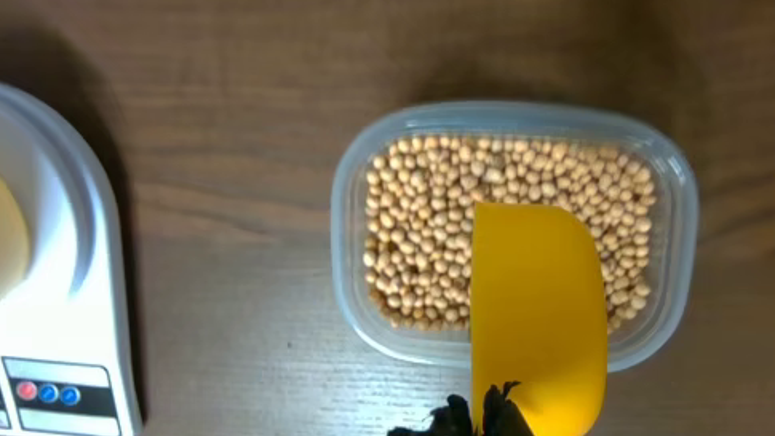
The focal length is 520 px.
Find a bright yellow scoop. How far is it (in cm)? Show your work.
Pixel: (539, 337)
Endpoints: (470, 325), (606, 325)
Size in the image = 606 − 470 = 136 px
True size ≈ 3.3 cm
Depth = focal length × true size ÷ size in the image = 520 × 3.3 ÷ 136 = 12.6 cm
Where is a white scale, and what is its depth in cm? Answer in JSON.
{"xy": [45, 388], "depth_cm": 32.2}
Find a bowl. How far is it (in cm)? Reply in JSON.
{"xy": [475, 117], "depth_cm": 22.8}
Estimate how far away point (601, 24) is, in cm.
27.6
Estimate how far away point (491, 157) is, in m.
0.243
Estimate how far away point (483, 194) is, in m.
0.248
